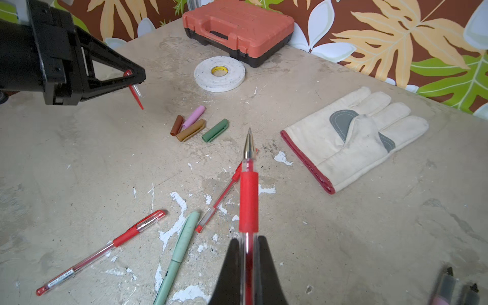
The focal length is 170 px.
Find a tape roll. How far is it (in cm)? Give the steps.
Position in the image: (219, 73)
Endpoints: (194, 74), (244, 74)
Apparent size = 244 - 194 = 50 px
True size ≈ 11.9 cm
Distance from the camera = focal length × true size / apparent size = 170 × 11.9 / 50 = 40.5 cm
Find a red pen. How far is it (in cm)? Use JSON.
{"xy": [143, 225], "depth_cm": 22.8}
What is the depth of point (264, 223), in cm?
23.6
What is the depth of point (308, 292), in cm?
19.6
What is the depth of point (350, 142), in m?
0.289
